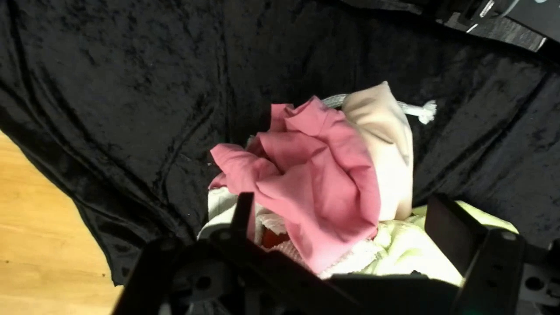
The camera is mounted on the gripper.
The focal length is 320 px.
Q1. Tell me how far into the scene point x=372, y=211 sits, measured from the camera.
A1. 28.7 cm

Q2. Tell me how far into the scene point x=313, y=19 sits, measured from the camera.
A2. 32.6 cm

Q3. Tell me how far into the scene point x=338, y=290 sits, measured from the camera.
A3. 7.9 cm

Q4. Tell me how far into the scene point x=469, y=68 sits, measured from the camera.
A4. 35.9 cm

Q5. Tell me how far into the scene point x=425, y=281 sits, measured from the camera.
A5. 9.4 cm

